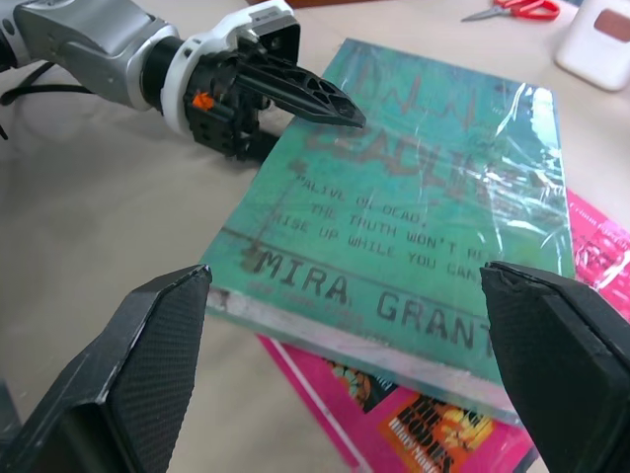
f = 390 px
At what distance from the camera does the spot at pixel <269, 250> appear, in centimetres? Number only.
18.4
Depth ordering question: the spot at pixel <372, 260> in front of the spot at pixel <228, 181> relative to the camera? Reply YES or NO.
YES
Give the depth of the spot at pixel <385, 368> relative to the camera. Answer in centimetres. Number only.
17.4
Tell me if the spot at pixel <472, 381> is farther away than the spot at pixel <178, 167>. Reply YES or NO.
NO
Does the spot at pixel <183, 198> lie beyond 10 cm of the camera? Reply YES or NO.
YES
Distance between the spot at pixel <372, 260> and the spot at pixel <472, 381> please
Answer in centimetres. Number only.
6.6
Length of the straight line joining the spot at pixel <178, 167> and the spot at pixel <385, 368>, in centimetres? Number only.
19.1
